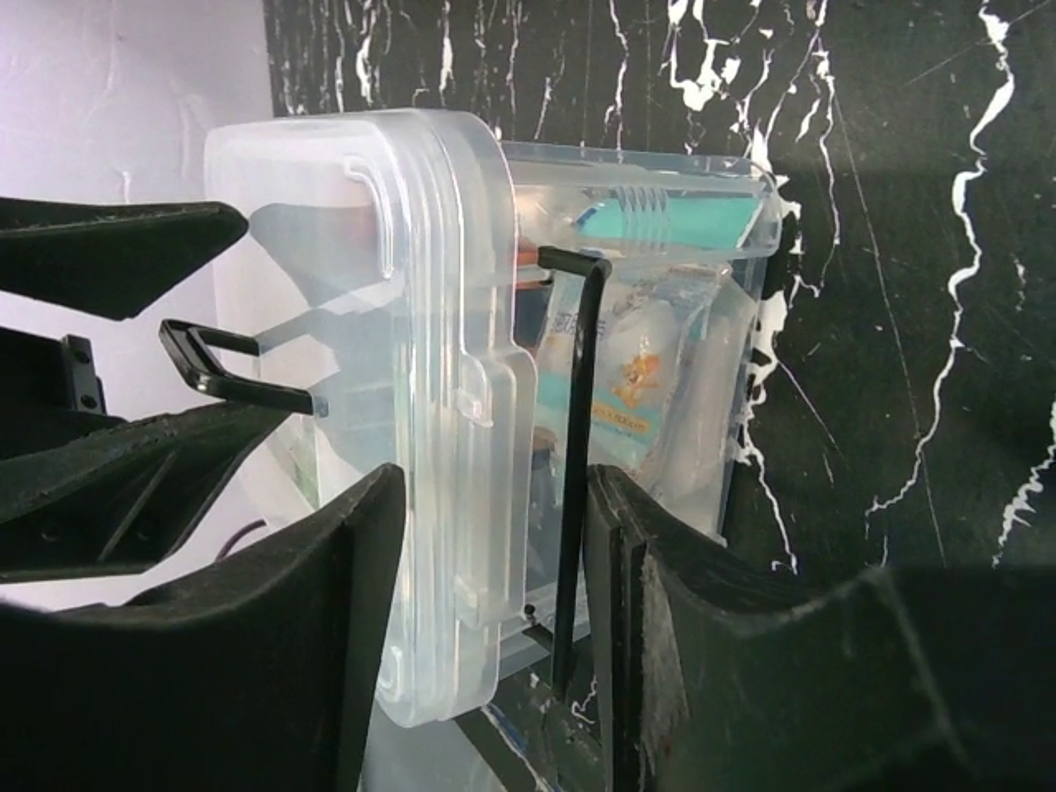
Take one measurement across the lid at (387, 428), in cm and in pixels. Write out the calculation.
Actual size ≈ 15.6 cm
Opposite edges: (348, 116), (424, 720)
Size in the image = √((424 − 348)² + (720 − 116)²) = 609 px
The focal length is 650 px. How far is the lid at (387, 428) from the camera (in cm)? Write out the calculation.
Depth = focal length × actual size / size in the image = 650 × 15.6 / 609 = 16.7 cm
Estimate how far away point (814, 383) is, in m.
0.206
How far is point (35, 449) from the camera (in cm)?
21.0
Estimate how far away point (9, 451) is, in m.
0.203
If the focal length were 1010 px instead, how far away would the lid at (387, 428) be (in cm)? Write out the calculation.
Depth = focal length × actual size / size in the image = 1010 × 15.6 / 609 = 25.9 cm
